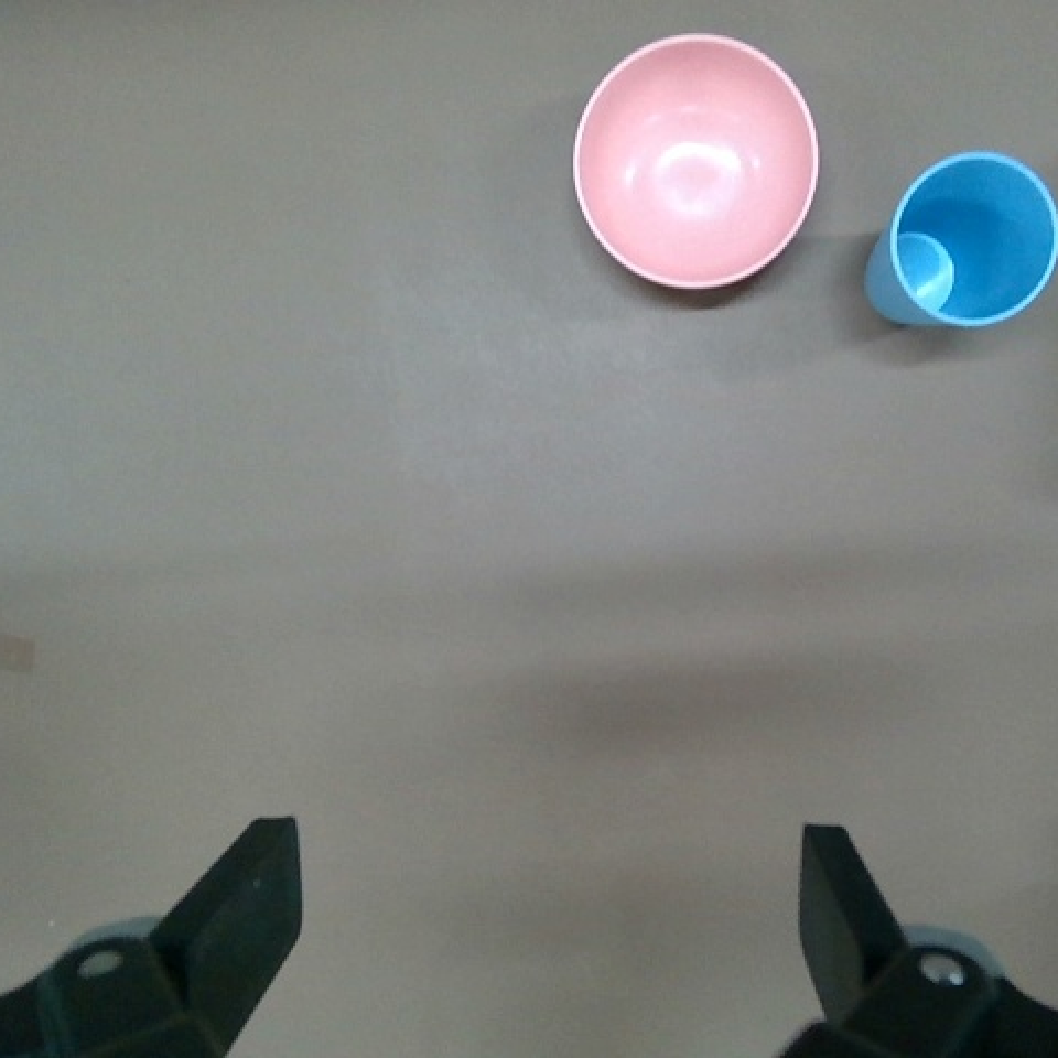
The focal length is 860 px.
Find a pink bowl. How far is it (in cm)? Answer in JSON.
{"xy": [695, 159], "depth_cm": 51.0}
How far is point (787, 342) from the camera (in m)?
0.533
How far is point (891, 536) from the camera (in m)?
0.544
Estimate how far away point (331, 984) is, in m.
0.590
